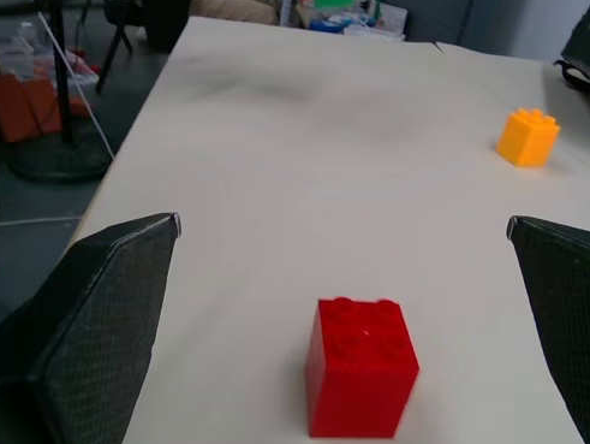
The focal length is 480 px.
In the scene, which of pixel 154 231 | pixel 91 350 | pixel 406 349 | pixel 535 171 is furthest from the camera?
pixel 535 171

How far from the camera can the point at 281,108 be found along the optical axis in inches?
16.79

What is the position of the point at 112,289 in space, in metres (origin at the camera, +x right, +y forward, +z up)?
(-0.027, 0.072, -0.010)

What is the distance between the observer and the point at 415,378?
15.9cm

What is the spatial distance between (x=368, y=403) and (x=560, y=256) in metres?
0.104

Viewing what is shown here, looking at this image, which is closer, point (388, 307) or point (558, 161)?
point (388, 307)

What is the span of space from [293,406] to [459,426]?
0.210 ft

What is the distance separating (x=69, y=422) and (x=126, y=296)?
22 mm

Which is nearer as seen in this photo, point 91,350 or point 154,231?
point 91,350

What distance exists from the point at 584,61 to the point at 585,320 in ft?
1.924

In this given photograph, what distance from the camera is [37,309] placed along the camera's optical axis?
63 millimetres

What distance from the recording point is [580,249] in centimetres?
7.6

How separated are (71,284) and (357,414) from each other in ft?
0.419

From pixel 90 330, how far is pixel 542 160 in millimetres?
428

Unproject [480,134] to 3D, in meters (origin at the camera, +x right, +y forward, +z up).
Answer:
(0.182, 0.454, 0.086)

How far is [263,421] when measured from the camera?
175mm

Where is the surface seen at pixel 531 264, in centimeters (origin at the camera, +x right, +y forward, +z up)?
(4.7, 9.2, -0.8)

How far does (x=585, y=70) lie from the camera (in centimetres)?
52.2

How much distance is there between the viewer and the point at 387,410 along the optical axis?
0.550 ft

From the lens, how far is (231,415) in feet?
0.576

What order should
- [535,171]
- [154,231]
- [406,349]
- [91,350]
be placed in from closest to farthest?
[91,350] → [154,231] → [406,349] → [535,171]

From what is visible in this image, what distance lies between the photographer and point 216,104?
1.359ft
